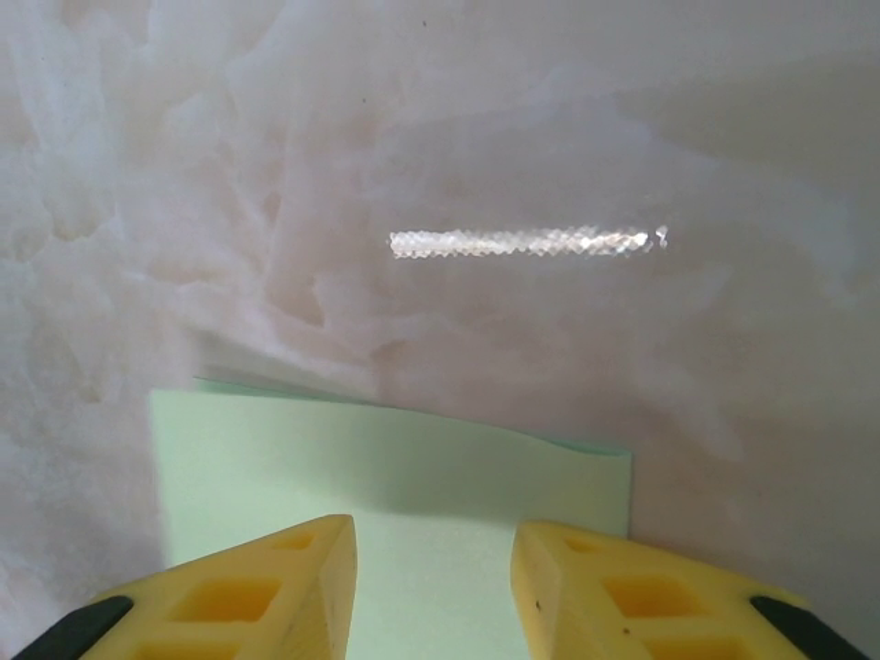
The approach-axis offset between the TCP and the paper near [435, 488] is 0.7 centimetres.
